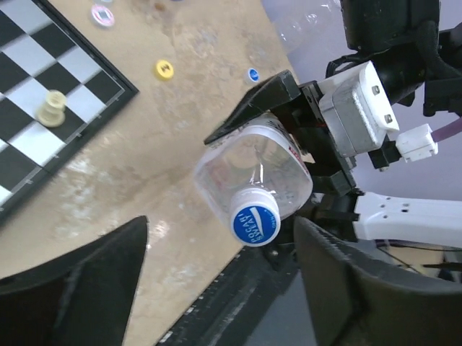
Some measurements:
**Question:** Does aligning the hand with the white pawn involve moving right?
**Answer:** No.

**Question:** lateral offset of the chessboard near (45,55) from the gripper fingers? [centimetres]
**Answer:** Should be 20.8 cm left.

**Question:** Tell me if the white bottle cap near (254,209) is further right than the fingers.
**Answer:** Yes.

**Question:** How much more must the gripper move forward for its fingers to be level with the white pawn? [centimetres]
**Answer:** 16.4 cm more.

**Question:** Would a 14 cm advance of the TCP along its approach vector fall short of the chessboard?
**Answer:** Yes.

